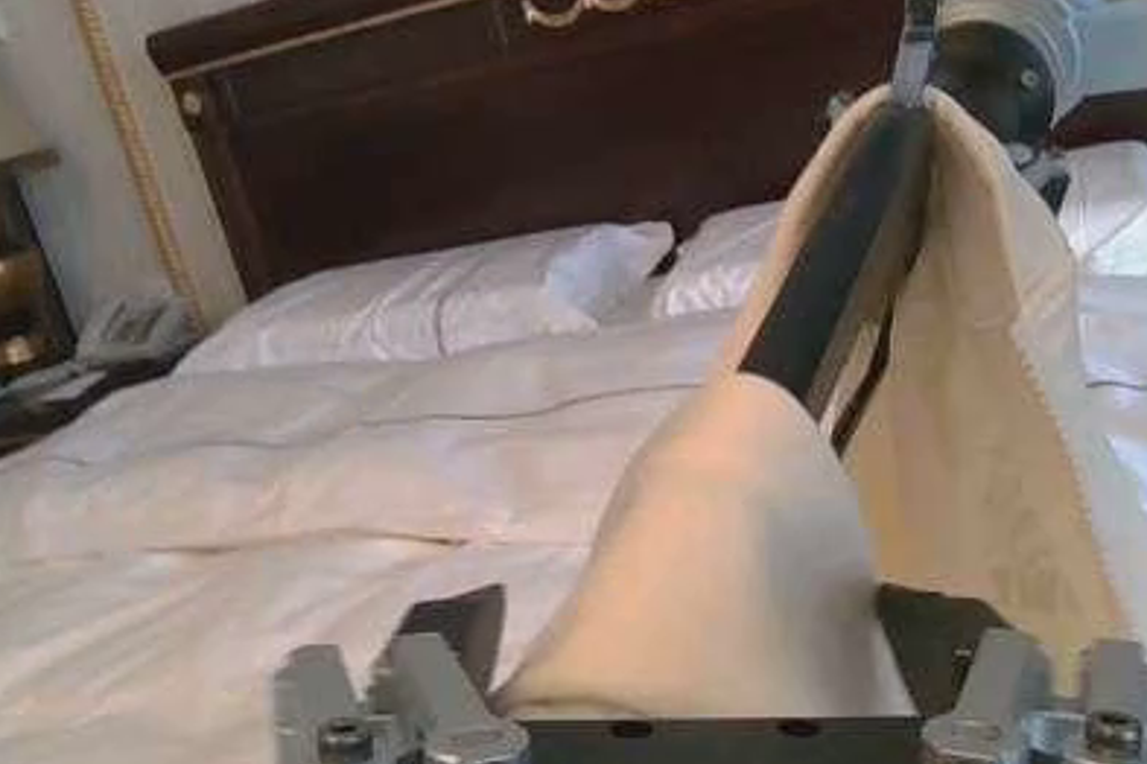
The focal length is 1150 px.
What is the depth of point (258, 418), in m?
1.474
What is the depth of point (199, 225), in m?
2.462
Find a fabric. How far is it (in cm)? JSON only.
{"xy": [480, 295], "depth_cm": 180.4}
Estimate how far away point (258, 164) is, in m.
2.301
